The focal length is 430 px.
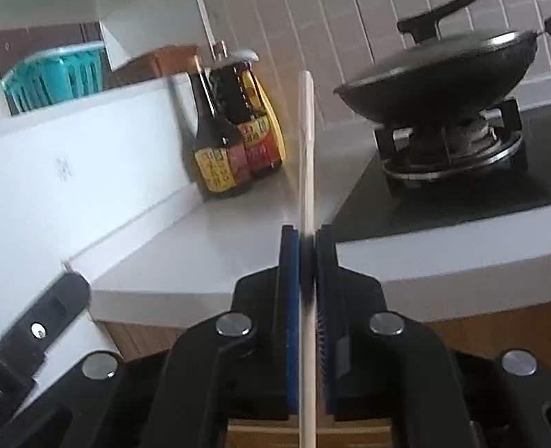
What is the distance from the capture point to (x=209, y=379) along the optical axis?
0.071 m

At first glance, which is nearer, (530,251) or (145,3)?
(530,251)

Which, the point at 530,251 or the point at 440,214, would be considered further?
the point at 440,214

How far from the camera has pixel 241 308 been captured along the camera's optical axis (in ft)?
0.315

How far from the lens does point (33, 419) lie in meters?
0.060

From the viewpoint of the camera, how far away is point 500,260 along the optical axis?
327mm

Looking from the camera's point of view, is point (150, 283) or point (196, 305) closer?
point (196, 305)

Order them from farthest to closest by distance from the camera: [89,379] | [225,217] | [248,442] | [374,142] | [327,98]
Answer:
[327,98], [374,142], [225,217], [248,442], [89,379]

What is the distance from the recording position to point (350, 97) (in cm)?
56.5

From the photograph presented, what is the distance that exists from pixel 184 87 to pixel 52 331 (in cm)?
77.7

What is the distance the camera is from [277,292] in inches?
3.89

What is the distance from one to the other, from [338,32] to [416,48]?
0.386 m

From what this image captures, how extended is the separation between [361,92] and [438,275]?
28.6 cm

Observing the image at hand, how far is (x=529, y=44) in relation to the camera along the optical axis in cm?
43.9

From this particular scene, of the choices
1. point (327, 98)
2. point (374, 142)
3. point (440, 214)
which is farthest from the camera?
point (327, 98)

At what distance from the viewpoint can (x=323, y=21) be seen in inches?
33.57

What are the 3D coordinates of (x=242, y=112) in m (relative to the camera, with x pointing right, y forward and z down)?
(-0.069, 0.850, -0.226)

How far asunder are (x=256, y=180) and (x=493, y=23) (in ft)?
1.943

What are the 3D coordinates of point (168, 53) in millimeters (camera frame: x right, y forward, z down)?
(-236, 851, -359)

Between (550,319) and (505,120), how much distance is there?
0.343 m

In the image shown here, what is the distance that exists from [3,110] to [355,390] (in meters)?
0.842

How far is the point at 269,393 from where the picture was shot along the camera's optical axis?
0.075 metres

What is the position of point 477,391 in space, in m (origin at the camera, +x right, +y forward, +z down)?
(0.036, 0.070, 0.033)
